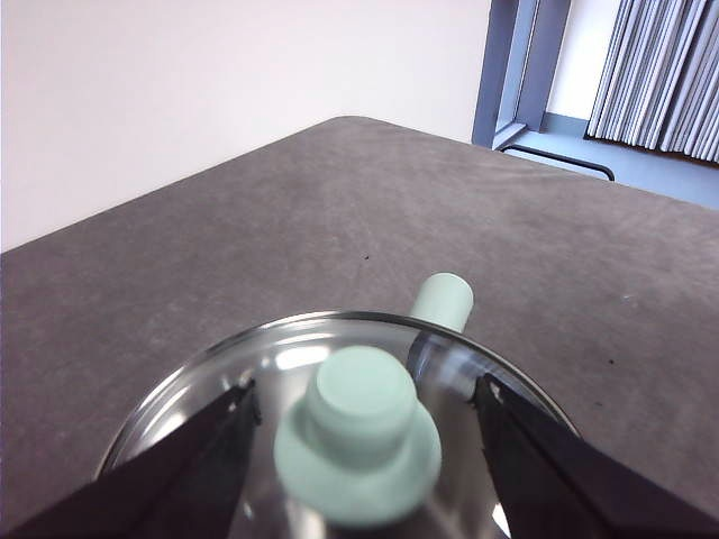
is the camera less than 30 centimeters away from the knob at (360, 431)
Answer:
yes
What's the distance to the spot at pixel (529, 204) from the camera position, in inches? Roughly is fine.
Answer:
The spot at pixel (529, 204) sits about 25 inches away.
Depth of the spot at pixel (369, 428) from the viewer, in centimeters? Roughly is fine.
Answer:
14 centimeters, roughly.
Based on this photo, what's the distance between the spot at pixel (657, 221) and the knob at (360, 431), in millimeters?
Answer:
roughly 614 millimeters
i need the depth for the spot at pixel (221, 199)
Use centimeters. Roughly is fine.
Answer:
The spot at pixel (221, 199) sits about 61 centimeters away.
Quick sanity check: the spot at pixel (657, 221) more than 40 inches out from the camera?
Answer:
no
